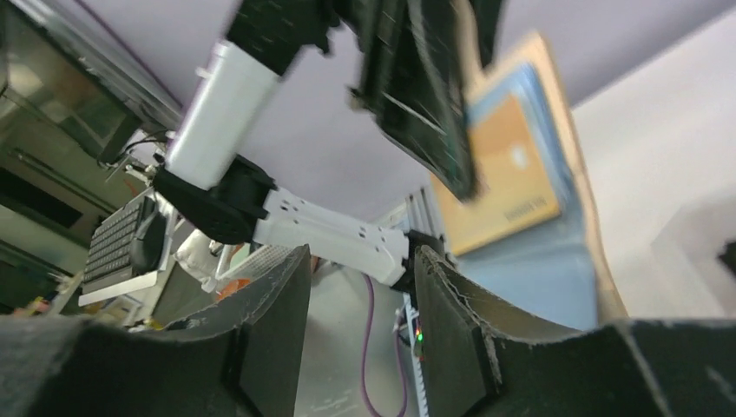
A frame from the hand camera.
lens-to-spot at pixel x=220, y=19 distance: 60 cm
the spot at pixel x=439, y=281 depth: 10 cm
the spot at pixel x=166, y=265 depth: 56 cm
